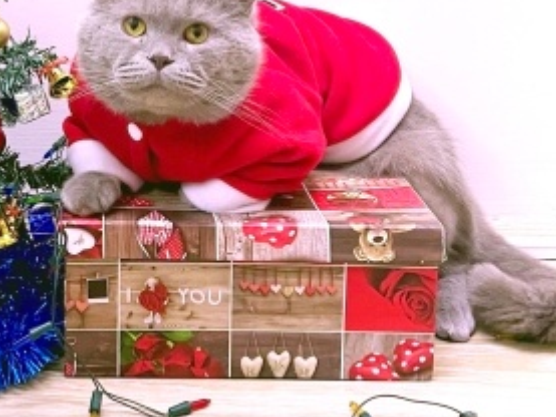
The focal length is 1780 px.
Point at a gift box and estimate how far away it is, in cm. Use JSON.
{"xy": [255, 287], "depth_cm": 122.9}
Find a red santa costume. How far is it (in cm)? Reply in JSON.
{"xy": [273, 125], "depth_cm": 123.1}
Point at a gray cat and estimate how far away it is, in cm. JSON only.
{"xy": [280, 125], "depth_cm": 123.4}
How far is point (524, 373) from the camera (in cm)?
125.0
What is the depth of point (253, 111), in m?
1.229
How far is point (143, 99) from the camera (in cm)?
120.2
